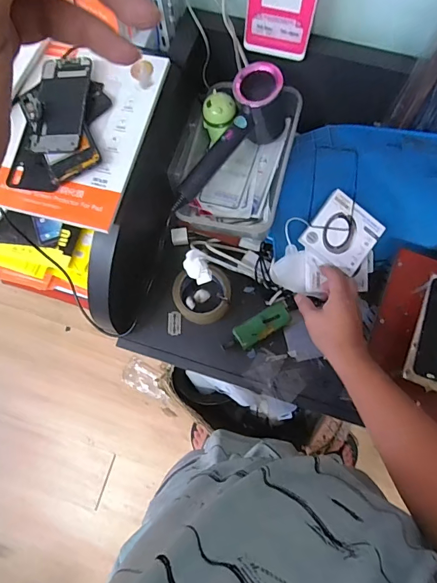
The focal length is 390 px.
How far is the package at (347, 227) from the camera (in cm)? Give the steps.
Edge pixels: (362, 207), (321, 263)
Actual size ≈ 11.4 cm
Size in pixels = √((362 − 321)² + (263 − 207)²) = 69 px
Distance from the camera = focal length × actual size / size in pixels = 390 × 11.4 / 69 = 64.4 cm
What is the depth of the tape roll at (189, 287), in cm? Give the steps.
Edge pixels: (208, 265), (208, 324)
Actual size ≈ 10.5 cm
Size in pixels = 324 − 265 = 59 px
Distance from the camera = focal length × actual size / size in pixels = 390 × 10.5 / 59 = 69.4 cm
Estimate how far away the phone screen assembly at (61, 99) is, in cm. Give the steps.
Edge pixels: (67, 59), (56, 153)
Actual size ≈ 12.9 cm
Size in pixels = √((67 − 56)² + (153 − 59)²) = 95 px
Distance from the camera = focal length × actual size / size in pixels = 390 × 12.9 / 95 = 53.0 cm
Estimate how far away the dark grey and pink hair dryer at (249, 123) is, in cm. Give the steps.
Edge pixels: (252, 63), (175, 212)
Actual size ≈ 26.5 cm
Size in pixels = √((252 − 175)² + (212 − 63)²) = 168 px
Distance from the camera = focal length × actual size / size in pixels = 390 × 26.5 / 168 = 61.5 cm
